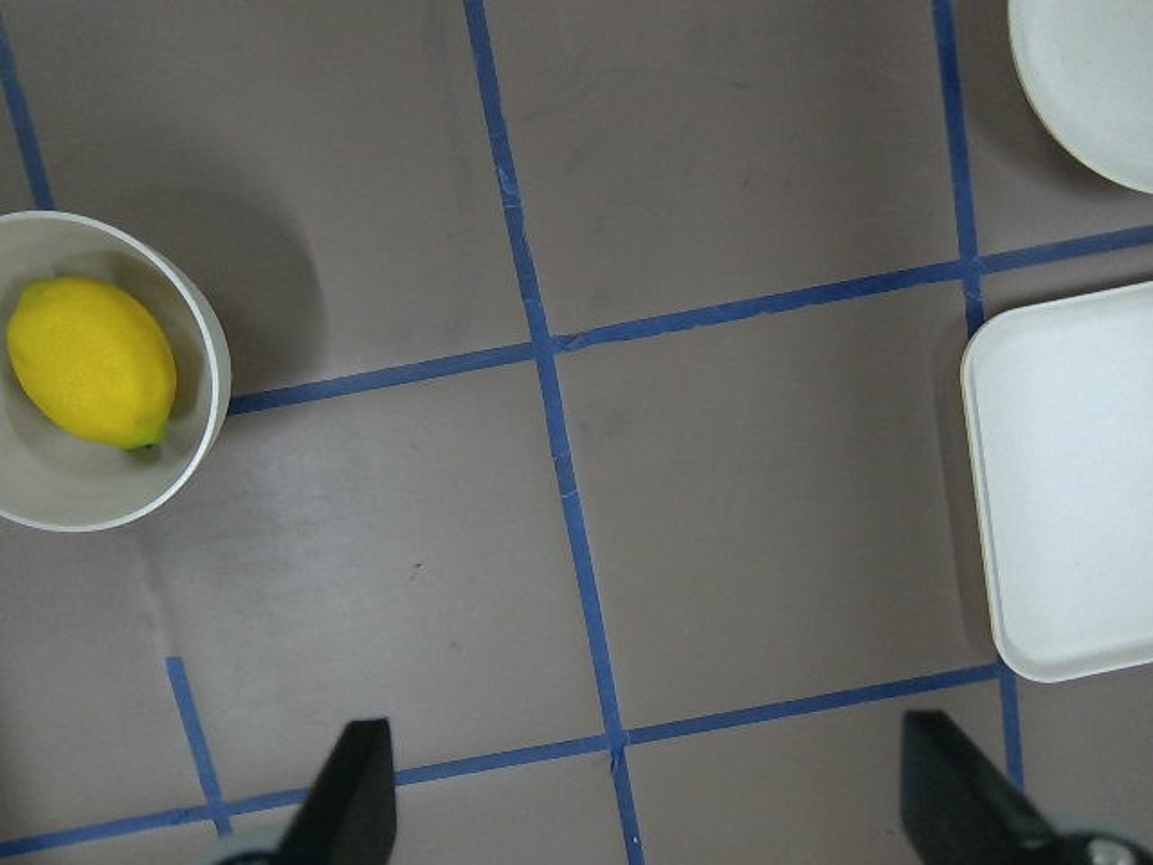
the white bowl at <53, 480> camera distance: 430mm
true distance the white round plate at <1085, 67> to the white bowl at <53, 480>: 577mm
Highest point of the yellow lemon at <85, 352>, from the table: 61mm
